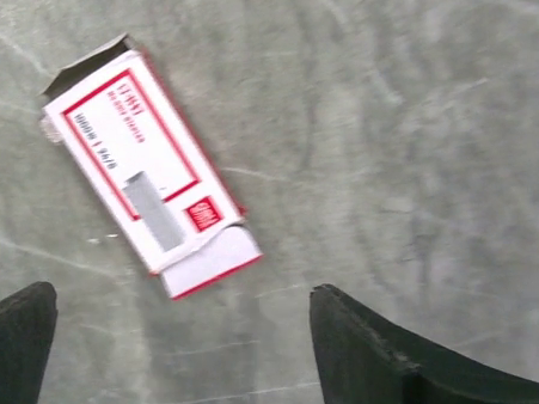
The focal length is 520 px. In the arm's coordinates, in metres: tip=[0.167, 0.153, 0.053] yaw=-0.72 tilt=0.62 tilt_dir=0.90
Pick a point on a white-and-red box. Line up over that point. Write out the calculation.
White-and-red box: pixel (116, 121)
Going straight down, the gripper lands at: (188, 264)
Offset right in the image: about -0.022 m
Offset up in the image: about 0.048 m
Image right, in the arm's axes = (cos(yaw), sin(yaw)) = (cos(-0.72), sin(-0.72)) = (0.752, -0.659)
Image up, in the arm's axes = (-sin(yaw), cos(yaw)) = (0.659, 0.752)
Move = offset right * image right + offset up * image up = -0.022 * (0.752, -0.659) + 0.048 * (0.659, 0.752) = (0.015, 0.051) m
Target = tip + move = (0.167, 0.153) + (0.015, 0.051) = (0.182, 0.204) m
Length of the move = sqrt(0.015^2 + 0.051^2) = 0.053 m
Lined up already (within 0.02 m)? 0.053 >= 0.02, so no
